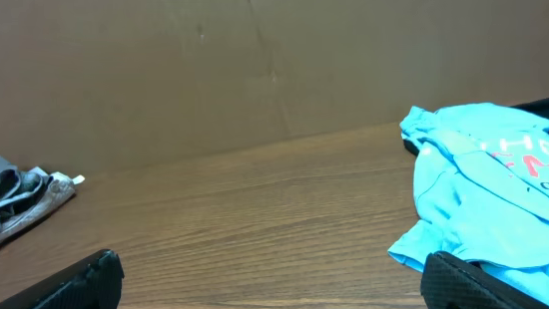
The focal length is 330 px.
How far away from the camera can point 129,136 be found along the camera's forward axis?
2.274 ft

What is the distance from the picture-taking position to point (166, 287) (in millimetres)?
368

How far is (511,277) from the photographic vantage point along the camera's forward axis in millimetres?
248

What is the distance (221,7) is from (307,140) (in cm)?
28.1

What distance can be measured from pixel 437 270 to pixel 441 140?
382 millimetres

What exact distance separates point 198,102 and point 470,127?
0.47 metres

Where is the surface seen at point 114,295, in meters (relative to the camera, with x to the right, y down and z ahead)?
(-0.046, 0.040, 0.092)

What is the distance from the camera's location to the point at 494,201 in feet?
0.99

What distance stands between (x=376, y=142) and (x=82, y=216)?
540mm

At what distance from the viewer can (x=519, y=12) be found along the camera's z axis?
19.23 inches

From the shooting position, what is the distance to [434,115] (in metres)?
0.52

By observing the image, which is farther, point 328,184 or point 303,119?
point 303,119

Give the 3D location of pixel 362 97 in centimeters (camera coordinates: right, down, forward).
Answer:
(16.0, -10.4, 58.6)

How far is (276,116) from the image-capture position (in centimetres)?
62.6

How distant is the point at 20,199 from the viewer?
573 millimetres

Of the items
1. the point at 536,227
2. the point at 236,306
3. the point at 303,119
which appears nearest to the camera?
the point at 536,227

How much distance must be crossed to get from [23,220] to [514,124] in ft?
2.61

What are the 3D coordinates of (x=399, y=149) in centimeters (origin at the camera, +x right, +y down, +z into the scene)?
(19.6, -0.9, 50.9)

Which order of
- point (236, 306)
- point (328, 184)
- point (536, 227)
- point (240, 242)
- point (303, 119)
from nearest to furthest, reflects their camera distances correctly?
point (536, 227), point (236, 306), point (240, 242), point (328, 184), point (303, 119)

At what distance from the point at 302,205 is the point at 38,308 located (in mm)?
390

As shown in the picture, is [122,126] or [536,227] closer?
[536,227]

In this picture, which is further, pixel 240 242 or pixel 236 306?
pixel 240 242

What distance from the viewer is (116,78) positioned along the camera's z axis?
62.6 centimetres
